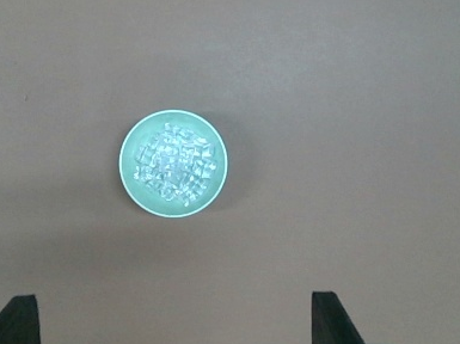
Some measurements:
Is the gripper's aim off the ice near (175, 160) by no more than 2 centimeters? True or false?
False.
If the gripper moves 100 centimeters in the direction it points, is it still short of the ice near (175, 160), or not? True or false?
False.
